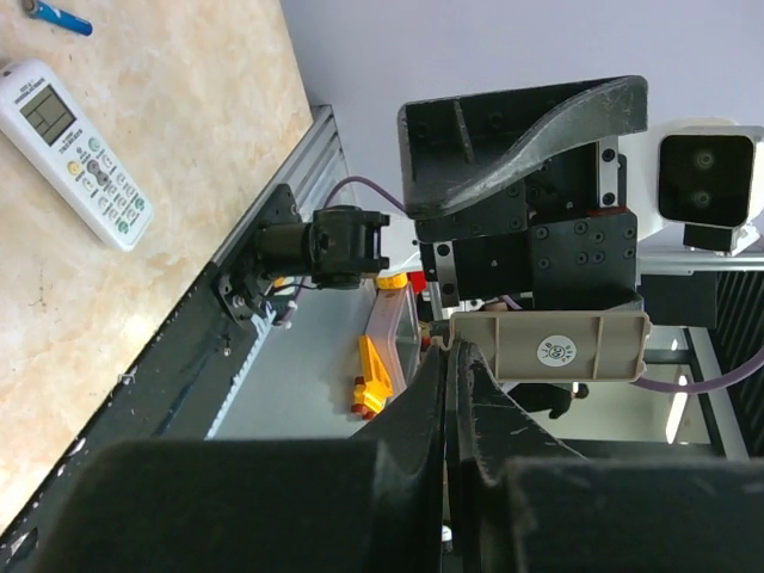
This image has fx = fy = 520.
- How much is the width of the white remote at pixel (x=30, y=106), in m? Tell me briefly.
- Around 0.05 m across.
